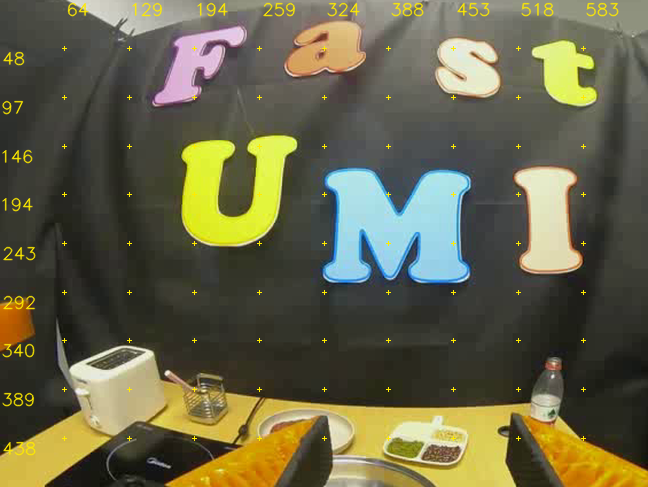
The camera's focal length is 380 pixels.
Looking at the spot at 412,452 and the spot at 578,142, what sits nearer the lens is the spot at 412,452.
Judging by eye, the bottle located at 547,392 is 53.5 cm from the camera.
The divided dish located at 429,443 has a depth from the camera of 59.8 cm.
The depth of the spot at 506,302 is 76.3 cm.
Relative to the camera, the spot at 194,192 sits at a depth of 93.9 cm.
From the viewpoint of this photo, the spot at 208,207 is 92.7 cm away.
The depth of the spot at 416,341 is 80.7 cm.
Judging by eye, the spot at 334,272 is 85.2 cm from the camera.
